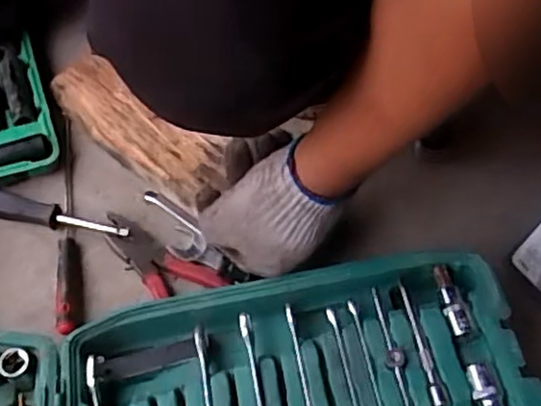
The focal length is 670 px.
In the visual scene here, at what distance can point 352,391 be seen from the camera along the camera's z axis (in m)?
0.458

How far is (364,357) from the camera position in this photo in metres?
0.471

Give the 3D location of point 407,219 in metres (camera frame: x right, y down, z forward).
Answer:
(0.125, 0.015, 0.613)

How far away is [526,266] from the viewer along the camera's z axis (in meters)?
0.560

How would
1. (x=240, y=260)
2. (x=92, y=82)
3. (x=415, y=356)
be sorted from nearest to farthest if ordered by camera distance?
(x=415, y=356) < (x=240, y=260) < (x=92, y=82)

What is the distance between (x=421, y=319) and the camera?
479 millimetres

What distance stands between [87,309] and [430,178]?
0.330 metres

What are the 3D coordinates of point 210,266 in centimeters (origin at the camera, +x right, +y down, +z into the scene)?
(-5.1, 5.4, 57.3)

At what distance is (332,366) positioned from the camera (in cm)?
47.1

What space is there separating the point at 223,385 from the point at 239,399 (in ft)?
0.054

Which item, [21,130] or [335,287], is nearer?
[335,287]

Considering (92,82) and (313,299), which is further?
(92,82)

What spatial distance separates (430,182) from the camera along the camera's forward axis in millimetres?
625

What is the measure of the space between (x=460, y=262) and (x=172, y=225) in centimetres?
24.7

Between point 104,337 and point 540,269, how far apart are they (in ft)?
1.141

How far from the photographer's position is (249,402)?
467mm

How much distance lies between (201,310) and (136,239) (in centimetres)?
10.4

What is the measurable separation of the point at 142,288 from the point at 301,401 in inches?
6.89

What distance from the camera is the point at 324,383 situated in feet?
1.530

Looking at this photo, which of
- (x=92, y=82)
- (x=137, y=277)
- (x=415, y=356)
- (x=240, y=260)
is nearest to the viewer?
(x=415, y=356)

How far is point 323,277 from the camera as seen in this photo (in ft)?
1.670

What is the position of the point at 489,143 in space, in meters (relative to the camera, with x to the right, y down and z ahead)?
(0.203, -0.055, 0.629)

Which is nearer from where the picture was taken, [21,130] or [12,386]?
[12,386]
